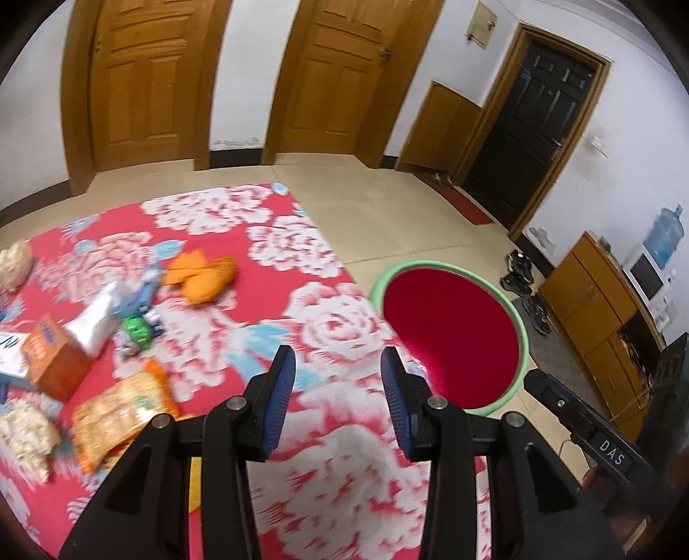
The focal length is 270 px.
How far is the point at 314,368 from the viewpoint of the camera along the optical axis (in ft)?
0.67

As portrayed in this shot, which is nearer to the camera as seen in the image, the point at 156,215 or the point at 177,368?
the point at 177,368

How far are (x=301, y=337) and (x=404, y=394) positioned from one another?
0.15m

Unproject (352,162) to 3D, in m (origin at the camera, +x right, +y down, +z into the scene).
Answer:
(0.086, -0.993, 1.988)

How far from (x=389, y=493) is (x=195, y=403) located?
0.16 m

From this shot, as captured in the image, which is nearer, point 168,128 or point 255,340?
point 255,340

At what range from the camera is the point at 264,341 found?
208 mm

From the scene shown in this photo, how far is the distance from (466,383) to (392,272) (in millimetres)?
263

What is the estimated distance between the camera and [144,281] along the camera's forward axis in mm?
197

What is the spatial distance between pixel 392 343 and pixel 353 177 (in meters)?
1.76

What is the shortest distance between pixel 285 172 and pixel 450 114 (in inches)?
59.96

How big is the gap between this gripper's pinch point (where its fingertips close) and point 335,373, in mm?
84

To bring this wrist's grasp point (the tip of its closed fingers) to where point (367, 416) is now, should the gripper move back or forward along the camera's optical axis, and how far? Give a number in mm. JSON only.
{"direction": "forward", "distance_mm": 56}

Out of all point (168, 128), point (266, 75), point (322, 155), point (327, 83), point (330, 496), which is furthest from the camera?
point (322, 155)

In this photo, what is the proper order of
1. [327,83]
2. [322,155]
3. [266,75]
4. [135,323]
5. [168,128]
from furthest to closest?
[322,155] → [327,83] → [168,128] → [266,75] → [135,323]

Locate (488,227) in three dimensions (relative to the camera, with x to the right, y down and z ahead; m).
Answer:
(1.252, -0.489, 1.971)

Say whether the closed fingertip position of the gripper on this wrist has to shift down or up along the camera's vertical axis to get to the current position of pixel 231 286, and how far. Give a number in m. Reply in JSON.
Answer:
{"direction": "up", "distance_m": 0.033}

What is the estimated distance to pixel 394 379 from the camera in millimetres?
92

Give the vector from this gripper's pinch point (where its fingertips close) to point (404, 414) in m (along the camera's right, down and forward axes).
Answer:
(0.020, 0.007, -0.054)

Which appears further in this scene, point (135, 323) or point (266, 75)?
point (266, 75)

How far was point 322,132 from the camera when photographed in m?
1.81

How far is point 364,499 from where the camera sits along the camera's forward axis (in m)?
0.14

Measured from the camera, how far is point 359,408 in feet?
0.62

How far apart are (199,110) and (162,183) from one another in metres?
0.47

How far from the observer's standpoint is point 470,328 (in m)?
0.43

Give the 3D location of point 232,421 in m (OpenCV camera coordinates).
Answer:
(-0.032, 0.040, 0.066)

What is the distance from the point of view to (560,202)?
59.18 inches
